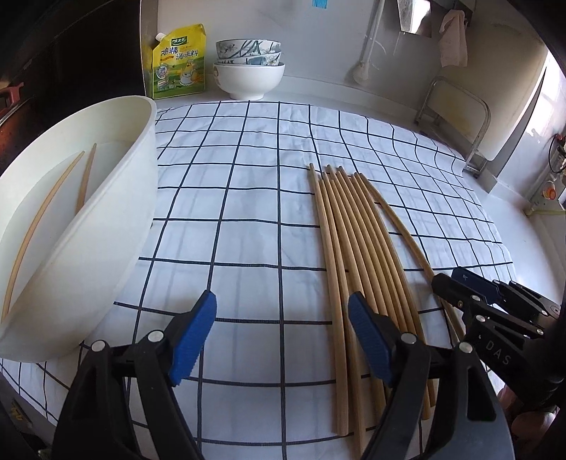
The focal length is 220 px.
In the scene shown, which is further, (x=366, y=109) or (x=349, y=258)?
(x=366, y=109)

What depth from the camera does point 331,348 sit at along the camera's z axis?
0.387 ft

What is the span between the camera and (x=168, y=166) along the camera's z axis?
20.3cm

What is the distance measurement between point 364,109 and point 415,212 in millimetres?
339

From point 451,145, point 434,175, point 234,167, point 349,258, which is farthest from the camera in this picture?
point 451,145

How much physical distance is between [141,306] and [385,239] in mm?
197

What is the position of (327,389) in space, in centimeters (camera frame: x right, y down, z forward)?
(2.6, 8.9, 10.2)

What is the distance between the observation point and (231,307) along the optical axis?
126mm

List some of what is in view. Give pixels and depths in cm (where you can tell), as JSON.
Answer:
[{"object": "metal rack", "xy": [487, 120]}, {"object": "checked cloth", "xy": [230, 212], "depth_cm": 17.2}, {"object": "white basin", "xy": [149, 142], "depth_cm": 10.8}, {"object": "yellow seasoning pouch", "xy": [177, 64]}]

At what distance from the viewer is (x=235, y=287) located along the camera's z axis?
0.14 metres

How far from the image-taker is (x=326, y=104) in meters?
0.39

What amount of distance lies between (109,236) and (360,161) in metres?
0.27

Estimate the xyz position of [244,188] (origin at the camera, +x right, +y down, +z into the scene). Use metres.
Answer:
(-0.034, -0.044, 0.191)

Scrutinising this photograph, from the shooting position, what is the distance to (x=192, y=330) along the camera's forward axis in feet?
0.26

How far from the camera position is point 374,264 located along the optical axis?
0.511 feet

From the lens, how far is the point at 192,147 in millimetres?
227

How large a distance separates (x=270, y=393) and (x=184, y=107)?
0.37m

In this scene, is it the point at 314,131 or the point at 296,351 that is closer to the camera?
the point at 296,351
